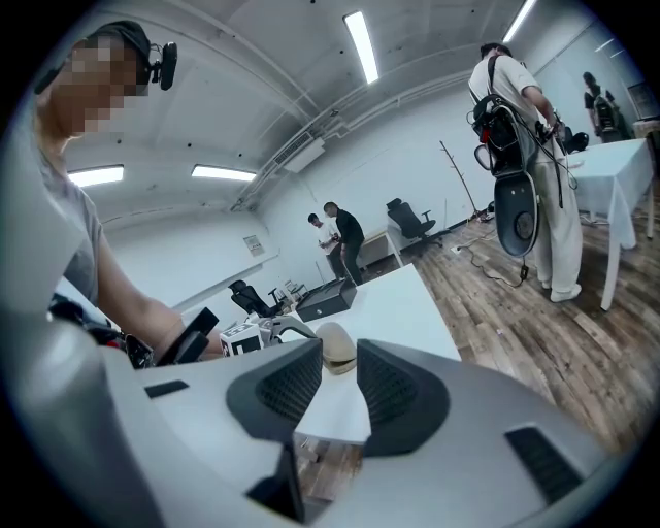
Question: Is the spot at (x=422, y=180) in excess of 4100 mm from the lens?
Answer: no

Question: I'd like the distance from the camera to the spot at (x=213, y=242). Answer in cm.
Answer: 266.5 cm

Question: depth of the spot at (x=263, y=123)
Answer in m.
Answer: 1.899 m

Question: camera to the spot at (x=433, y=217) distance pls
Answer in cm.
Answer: 280.7 cm

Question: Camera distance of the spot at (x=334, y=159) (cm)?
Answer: 297.6 cm

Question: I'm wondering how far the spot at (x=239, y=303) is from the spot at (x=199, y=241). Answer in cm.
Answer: 160.1 cm

